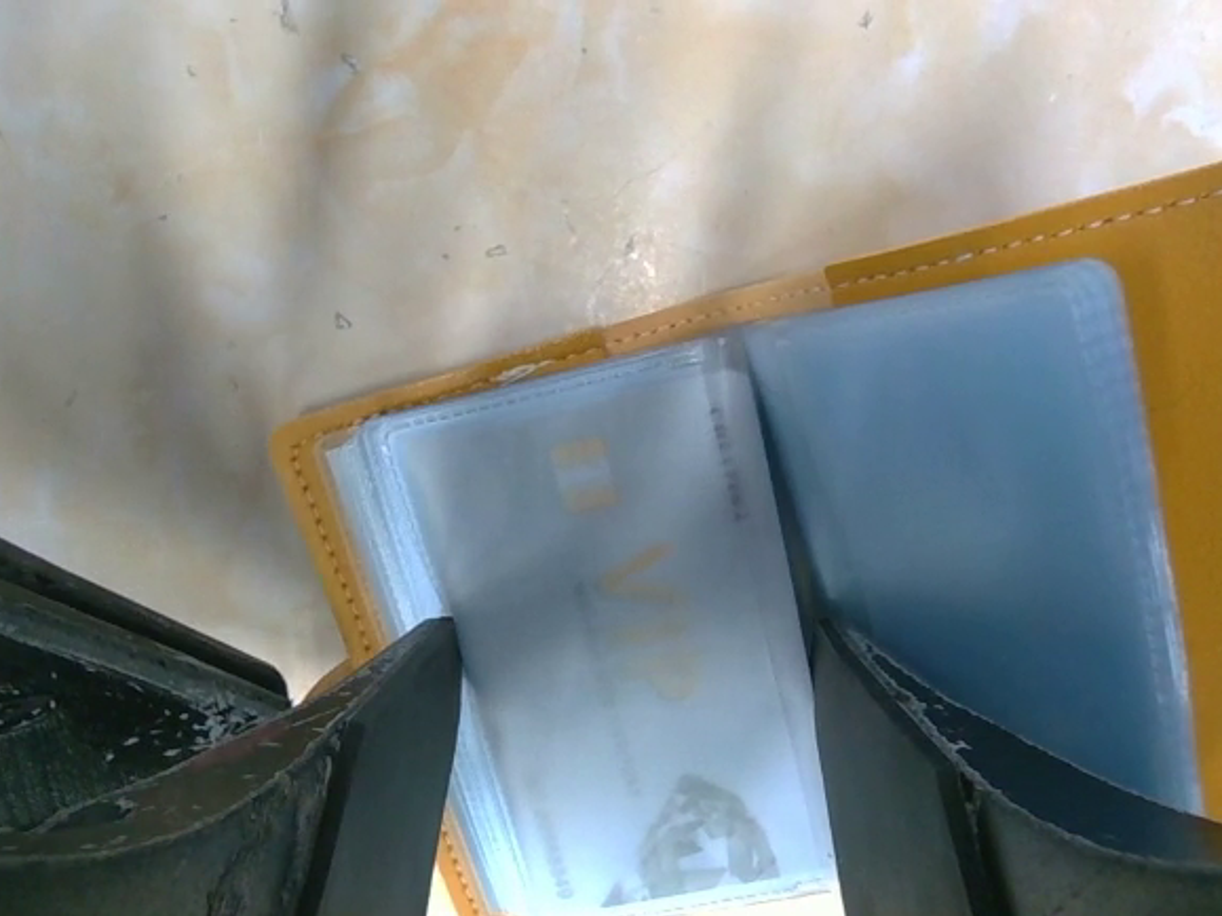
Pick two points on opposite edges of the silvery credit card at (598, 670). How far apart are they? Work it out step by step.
Real span ≈ 9.2 cm
Edge pixels: (531, 382), (655, 915)
Apparent span = √((655 - 531)² + (915 - 382)²) = 547 px
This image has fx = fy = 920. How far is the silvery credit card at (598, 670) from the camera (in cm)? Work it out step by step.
Depth = focal length × real span / apparent span = 920 × 9.2 / 547 = 15.5 cm
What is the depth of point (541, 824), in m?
0.15
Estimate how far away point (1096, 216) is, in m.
0.13
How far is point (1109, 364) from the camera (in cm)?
12.0
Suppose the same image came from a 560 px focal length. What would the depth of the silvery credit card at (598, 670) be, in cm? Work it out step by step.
Depth = focal length × real span / apparent span = 560 × 9.2 / 547 = 9.4 cm
